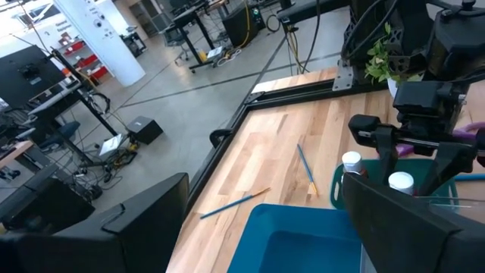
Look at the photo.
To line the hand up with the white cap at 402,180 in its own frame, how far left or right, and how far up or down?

right 0.184 metres, then down 0.096 metres

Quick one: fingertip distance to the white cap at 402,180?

0.267 metres

